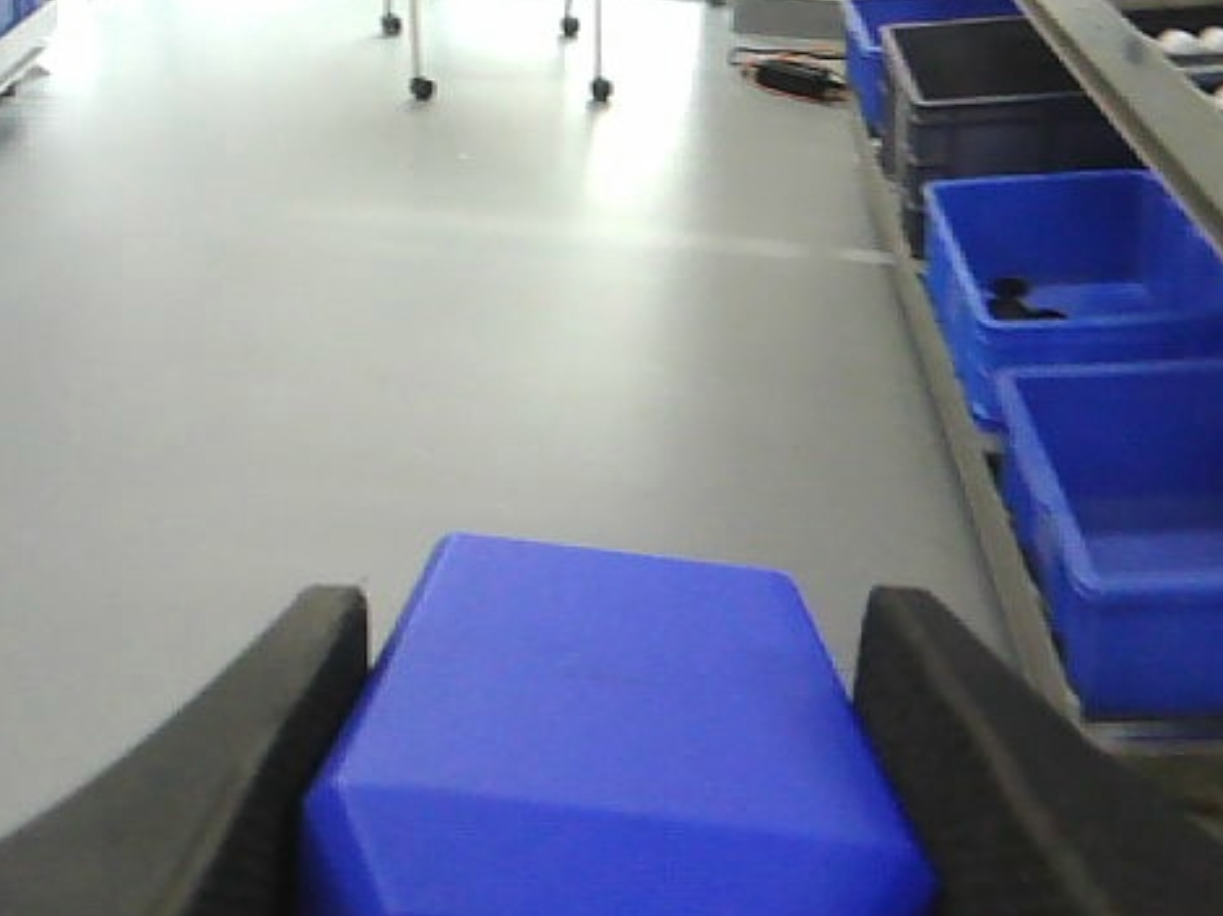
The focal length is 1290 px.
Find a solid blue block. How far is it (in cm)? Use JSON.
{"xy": [602, 805], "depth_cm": 9.5}
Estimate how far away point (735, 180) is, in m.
2.72
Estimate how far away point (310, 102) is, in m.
2.96
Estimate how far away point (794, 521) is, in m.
1.75
